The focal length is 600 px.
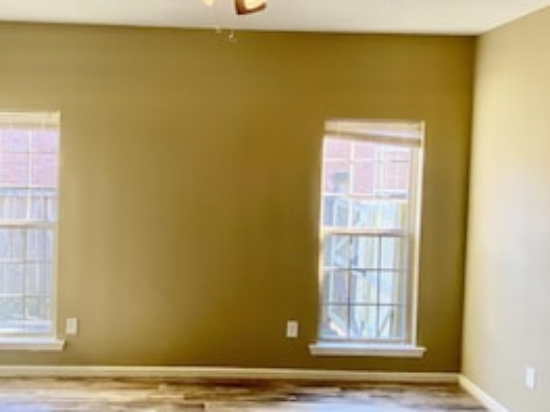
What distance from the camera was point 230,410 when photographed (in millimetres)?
4031

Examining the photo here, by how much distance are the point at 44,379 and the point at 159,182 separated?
1.72 m

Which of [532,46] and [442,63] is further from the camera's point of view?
[442,63]

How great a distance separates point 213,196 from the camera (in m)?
4.52

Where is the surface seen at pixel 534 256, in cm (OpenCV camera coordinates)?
(157, 31, 395)

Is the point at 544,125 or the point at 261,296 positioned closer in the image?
the point at 544,125

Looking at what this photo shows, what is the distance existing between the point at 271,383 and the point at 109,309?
136cm

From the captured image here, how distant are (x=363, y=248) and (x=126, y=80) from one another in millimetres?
2248

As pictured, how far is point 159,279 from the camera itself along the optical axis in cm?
450

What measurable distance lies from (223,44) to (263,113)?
23.5 inches

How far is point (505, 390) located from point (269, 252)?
5.98 ft

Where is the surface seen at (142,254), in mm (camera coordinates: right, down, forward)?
(-1036, 368, 4470)

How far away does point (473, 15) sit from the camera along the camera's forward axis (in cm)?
403

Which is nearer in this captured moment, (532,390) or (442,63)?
(532,390)

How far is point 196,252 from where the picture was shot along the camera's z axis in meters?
4.54

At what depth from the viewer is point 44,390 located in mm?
4121

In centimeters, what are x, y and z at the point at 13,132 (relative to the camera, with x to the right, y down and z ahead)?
(-200, -57, 429)

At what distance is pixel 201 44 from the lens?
441 centimetres

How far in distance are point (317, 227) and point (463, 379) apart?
1.60 m

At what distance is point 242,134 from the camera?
4513mm

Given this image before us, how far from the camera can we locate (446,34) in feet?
15.2
